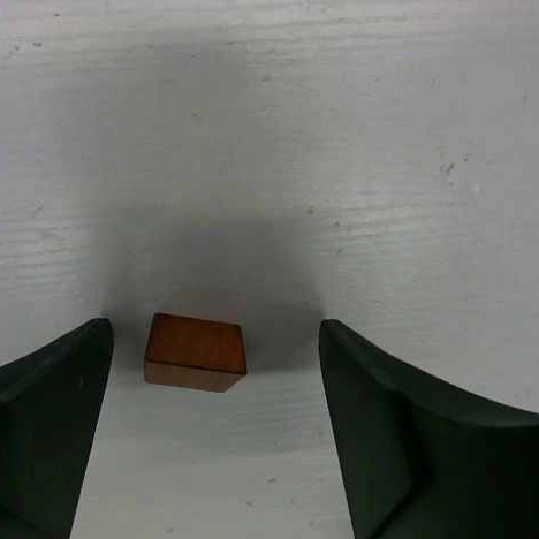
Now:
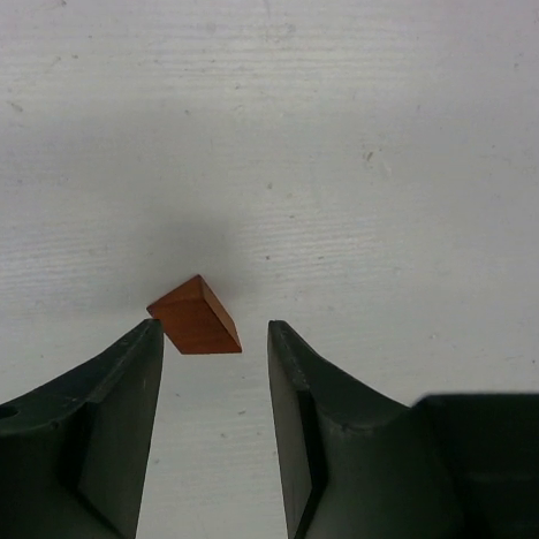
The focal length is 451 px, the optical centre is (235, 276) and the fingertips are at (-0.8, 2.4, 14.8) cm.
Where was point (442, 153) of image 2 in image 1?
out of view
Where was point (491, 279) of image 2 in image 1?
out of view
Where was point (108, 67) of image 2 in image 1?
[85, 57]
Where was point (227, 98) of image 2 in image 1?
[251, 95]
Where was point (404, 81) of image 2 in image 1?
[507, 61]
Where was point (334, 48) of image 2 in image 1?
[406, 17]
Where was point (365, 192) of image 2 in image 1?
[441, 216]
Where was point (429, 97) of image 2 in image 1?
out of view
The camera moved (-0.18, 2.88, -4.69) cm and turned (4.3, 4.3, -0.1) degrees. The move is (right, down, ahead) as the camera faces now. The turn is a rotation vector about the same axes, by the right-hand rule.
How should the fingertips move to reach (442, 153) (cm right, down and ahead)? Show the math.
Match in image 1: out of view, so can't triangulate
Depth ~ 19.3 cm
Right of the camera = (x - centre x) * depth / focal length = (442 - 235) * 19.3 / 451 = 8.9 cm
Down from the camera = (y - centre y) * depth / focal length = (153 - 276) * 19.3 / 451 = -5.3 cm
Offset = (right, down, depth) - fingertips = (8.9, -5.3, 19.3) - (-0.8, 2.4, 14.8) = (9.7, -7.7, 4.5) cm
Between the fingers? no
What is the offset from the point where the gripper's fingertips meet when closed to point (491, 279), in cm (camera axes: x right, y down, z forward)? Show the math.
Match in image 1: out of view, so can't triangulate
Depth ~ 21.3 cm
Right of the camera = (x - centre x) * depth / focal length = (491 - 235) * 21.3 / 451 = 12.1 cm
Down from the camera = (y - centre y) * depth / focal length = (279 - 276) * 21.3 / 451 = 0.1 cm
Offset = (right, down, depth) - fingertips = (12.1, 0.1, 21.3) - (-0.8, 2.4, 14.8) = (12.9, -2.3, 6.5) cm
Between the fingers? no
